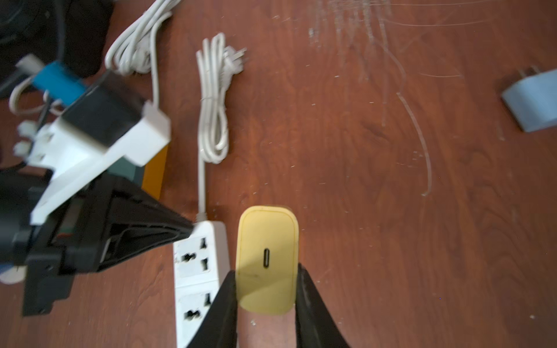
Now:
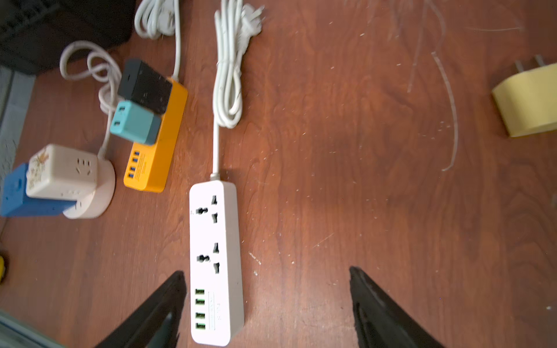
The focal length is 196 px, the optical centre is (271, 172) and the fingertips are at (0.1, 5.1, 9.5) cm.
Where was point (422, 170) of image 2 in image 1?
[406, 196]
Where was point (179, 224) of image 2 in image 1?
[158, 275]
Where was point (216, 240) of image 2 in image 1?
[208, 289]
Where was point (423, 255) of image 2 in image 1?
[419, 279]
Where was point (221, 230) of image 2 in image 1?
[213, 277]
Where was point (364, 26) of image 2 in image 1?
[337, 69]
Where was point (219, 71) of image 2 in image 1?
[203, 108]
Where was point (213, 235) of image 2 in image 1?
[204, 284]
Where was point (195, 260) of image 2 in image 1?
[182, 318]
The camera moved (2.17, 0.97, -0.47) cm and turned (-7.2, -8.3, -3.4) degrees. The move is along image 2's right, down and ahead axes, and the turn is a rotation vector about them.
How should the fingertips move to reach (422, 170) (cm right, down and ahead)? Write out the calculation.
Same point in image 1: (406, 196)
Lens distortion: small
With the camera's turn undone = (406, 196) rotated by (7.2, 8.3, 3.4) degrees = (450, 182)
Shift in x = 450 − 422 = 28 px
Pixels from centre = 450 − 271 = 179 px
Depth = (focal length × move right − pixels from centre × move ahead) / shift = (196 × 2.17 − 179 × (-0.47)) / 28 = (425.32 − (-84.13)) / 28 = 509.45 / 28 = 18.2 cm
Right of the camera = (x − centre x) × depth / focal length = (422 − 271) × 18.2 / 196 = 14.0 cm
Down from the camera = (y − centre y) × depth / focal length = (170 − 172) × 18.2 / 196 = -0.2 cm
Offset = (right, down, depth) − fingertips = (14.0, -0.2, 18.2) − (0.1, 5.1, 9.5) = (13.9, -5.3, 8.7) cm
Between the fingers? no
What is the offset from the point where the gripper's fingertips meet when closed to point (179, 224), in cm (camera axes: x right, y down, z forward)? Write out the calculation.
Same point in image 1: (158, 275)
Lens distortion: small, but non-square pixels can throw off triangulation
Depth ≈ 27.4 cm
Right of the camera ≈ -12.9 cm
Down from the camera ≈ 6.9 cm
Offset = (right, down, depth) − fingertips = (-12.9, 6.9, 27.4) − (0.1, 5.1, 9.5) = (-13.0, 1.8, 17.9) cm
Between the fingers? no
